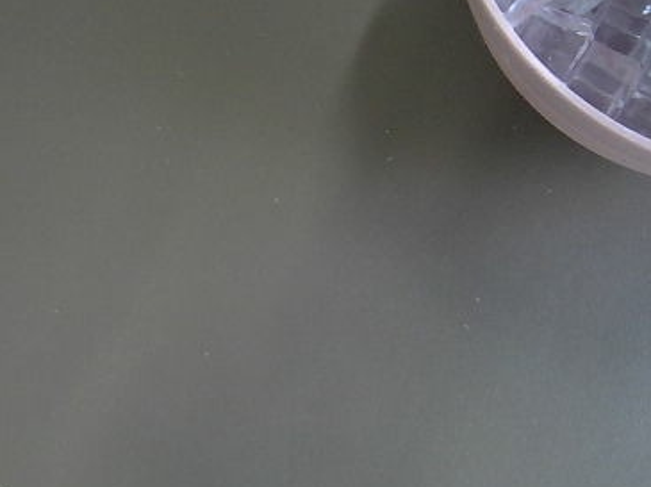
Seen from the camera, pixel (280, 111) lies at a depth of 13.6 in.
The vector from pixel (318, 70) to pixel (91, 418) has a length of 6.7 in.
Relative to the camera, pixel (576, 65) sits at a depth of 11.6 in.
